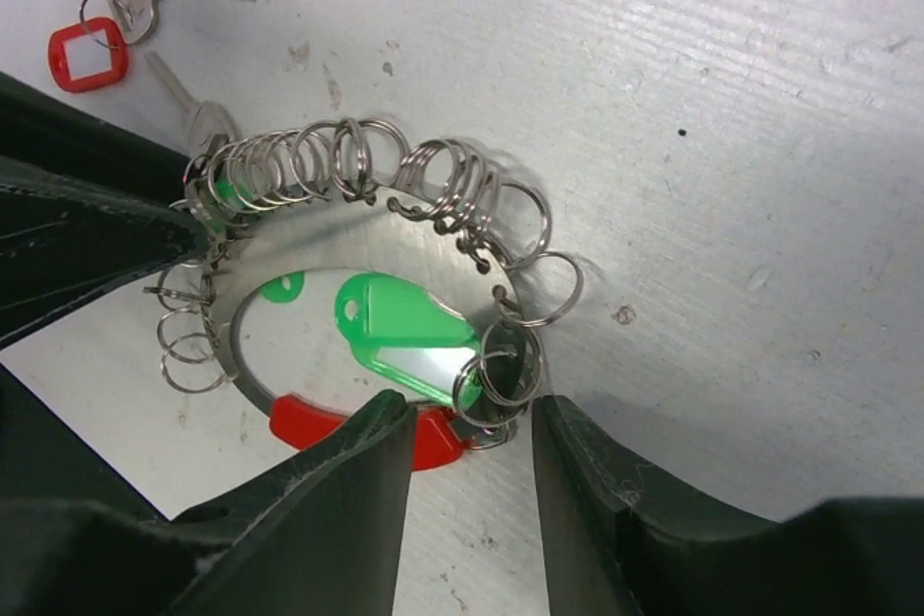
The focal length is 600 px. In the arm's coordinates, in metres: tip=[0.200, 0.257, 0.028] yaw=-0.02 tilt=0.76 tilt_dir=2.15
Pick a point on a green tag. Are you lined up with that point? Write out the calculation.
Green tag: pixel (387, 314)
Going straight down, the gripper lands at: (501, 379)
Gap right in the picture ~ -0.039 m
Gap up in the picture ~ 0.013 m
Picture right, in the arm's axes = (cos(yaw), sin(yaw)) = (cos(-0.02), sin(-0.02)) = (1.000, -0.020)
Picture up, in the arm's axes = (-sin(yaw), cos(yaw)) = (0.020, 1.000)
Move = gap right * picture right + gap up * picture up = -0.039 * (1.000, -0.020) + 0.013 * (0.020, 1.000) = (-0.039, 0.014) m
Goal = tip + move = (0.200, 0.257) + (-0.039, 0.014) = (0.161, 0.271) m
Length of the move = sqrt((-0.039)**2 + 0.014**2) = 0.041 m
Lined up (within 0.02 m)? 0.041 >= 0.02, so no
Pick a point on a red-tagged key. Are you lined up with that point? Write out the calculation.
Red-tagged key: pixel (303, 424)
Going straight down, the gripper lands at: (501, 379)
Gap right in the picture ~ -0.078 m
Gap up in the picture ~ -0.032 m
Picture right, in the arm's axes = (cos(yaw), sin(yaw)) = (cos(-0.02), sin(-0.02)) = (1.000, -0.020)
Picture up, in the arm's axes = (-sin(yaw), cos(yaw)) = (0.020, 1.000)
Move = gap right * picture right + gap up * picture up = -0.078 * (1.000, -0.020) + (-0.032) * (0.020, 1.000) = (-0.079, -0.030) m
Goal = tip + move = (0.200, 0.257) + (-0.079, -0.030) = (0.121, 0.227) m
Length of the move = sqrt((-0.079)**2 + (-0.030)**2) = 0.085 m
Lined up (within 0.02 m)? 0.085 >= 0.02, so no
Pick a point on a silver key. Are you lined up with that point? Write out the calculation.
Silver key: pixel (206, 115)
Going straight down, the gripper lands at: (501, 379)
Gap right in the picture ~ -0.116 m
Gap up in the picture ~ 0.073 m
Picture right, in the arm's axes = (cos(yaw), sin(yaw)) = (cos(-0.02), sin(-0.02)) = (1.000, -0.020)
Picture up, in the arm's axes = (-sin(yaw), cos(yaw)) = (0.020, 1.000)
Move = gap right * picture right + gap up * picture up = -0.116 * (1.000, -0.020) + 0.073 * (0.020, 1.000) = (-0.115, 0.075) m
Goal = tip + move = (0.200, 0.257) + (-0.115, 0.075) = (0.085, 0.332) m
Length of the move = sqrt((-0.115)**2 + 0.075**2) = 0.137 m
Lined up (within 0.02 m)? 0.137 >= 0.02, so no
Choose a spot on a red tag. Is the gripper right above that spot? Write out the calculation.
Red tag: pixel (92, 76)
Going straight down, the gripper lands at: (501, 379)
Gap right in the picture ~ -0.175 m
Gap up in the picture ~ 0.089 m
Picture right, in the arm's axes = (cos(yaw), sin(yaw)) = (cos(-0.02), sin(-0.02)) = (1.000, -0.020)
Picture up, in the arm's axes = (-sin(yaw), cos(yaw)) = (0.020, 1.000)
Move = gap right * picture right + gap up * picture up = -0.175 * (1.000, -0.020) + 0.089 * (0.020, 1.000) = (-0.173, 0.092) m
Goal = tip + move = (0.200, 0.257) + (-0.173, 0.092) = (0.027, 0.349) m
Length of the move = sqrt((-0.173)**2 + 0.092**2) = 0.196 m
Lined up (within 0.02 m)? 0.196 >= 0.02, so no
